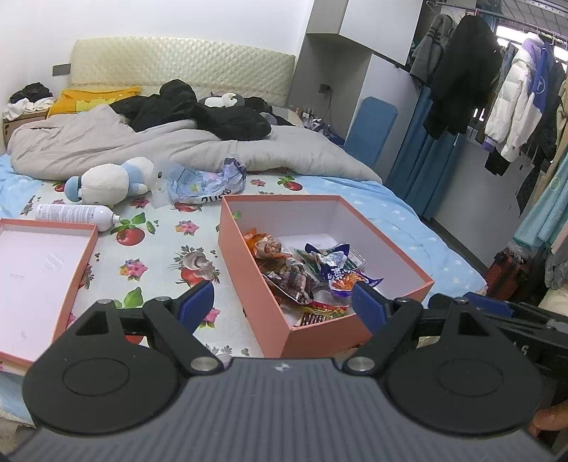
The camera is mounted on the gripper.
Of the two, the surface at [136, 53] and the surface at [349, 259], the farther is the surface at [136, 53].
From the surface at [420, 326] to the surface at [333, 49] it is 2.46 m.
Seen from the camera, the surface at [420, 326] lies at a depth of 0.09 m.
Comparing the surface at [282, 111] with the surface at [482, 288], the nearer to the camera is the surface at [482, 288].
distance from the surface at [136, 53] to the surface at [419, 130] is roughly 2.51 m
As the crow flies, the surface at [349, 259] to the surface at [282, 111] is 1.51 m.
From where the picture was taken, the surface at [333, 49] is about 1.95 m away.
